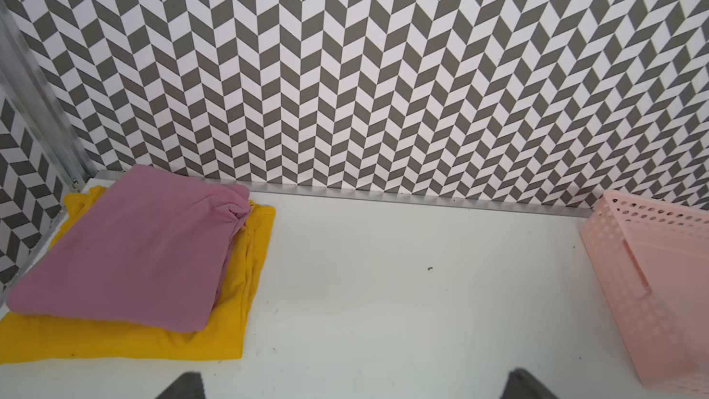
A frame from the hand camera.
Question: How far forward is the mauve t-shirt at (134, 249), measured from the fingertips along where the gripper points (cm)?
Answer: ~22.9 cm

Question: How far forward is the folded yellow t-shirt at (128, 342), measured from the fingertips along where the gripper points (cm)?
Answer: ~16.3 cm

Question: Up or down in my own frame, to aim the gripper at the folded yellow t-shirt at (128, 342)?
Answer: down

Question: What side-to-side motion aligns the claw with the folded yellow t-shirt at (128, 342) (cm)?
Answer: 20.3 cm left

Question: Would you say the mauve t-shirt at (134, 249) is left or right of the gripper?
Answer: left

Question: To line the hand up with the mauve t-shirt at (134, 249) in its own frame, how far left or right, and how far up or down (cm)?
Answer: 21.5 cm left, 13.3 cm down

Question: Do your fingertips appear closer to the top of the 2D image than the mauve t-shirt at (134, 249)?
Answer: no

